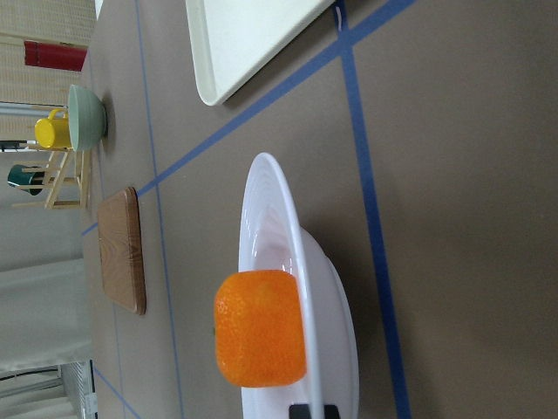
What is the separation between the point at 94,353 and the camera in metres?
1.17

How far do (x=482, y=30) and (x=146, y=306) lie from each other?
2.044 feet

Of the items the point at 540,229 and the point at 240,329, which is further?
the point at 240,329

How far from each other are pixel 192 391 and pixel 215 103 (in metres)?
0.36

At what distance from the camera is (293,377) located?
21.1 centimetres

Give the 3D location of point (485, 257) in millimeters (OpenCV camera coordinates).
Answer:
(91, 22, 178)

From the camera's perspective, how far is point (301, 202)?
11.40 inches

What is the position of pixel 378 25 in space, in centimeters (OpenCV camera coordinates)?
(5.4, -10.0, 22.1)

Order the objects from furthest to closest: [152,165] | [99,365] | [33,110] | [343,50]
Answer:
1. [33,110]
2. [99,365]
3. [152,165]
4. [343,50]

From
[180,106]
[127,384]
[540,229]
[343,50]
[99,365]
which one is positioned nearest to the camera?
[540,229]

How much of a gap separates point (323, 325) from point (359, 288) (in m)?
0.09

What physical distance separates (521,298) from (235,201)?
0.843 feet

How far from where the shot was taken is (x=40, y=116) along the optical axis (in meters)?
1.21

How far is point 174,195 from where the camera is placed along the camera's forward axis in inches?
20.32

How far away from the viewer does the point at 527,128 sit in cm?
16.1

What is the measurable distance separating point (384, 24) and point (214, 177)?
0.24 m

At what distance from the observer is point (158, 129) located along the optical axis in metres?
0.55

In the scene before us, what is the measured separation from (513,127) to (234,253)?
0.27 meters

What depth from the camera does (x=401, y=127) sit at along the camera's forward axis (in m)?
0.21

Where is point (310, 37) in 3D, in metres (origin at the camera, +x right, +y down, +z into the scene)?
(0.021, -0.114, 0.269)

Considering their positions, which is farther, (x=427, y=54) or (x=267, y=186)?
(x=267, y=186)

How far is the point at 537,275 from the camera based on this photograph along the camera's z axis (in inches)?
6.33
